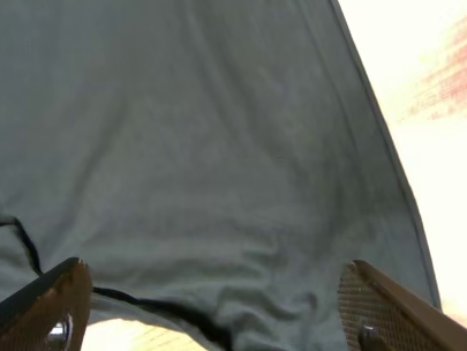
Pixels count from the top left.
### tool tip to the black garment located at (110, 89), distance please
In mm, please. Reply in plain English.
Measured at the fingertips, my distance to the black garment located at (110, 89) is 237 millimeters.

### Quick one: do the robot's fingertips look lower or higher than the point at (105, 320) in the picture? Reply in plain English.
In the picture, the robot's fingertips appear higher than the point at (105, 320).

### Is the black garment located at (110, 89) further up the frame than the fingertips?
Yes.

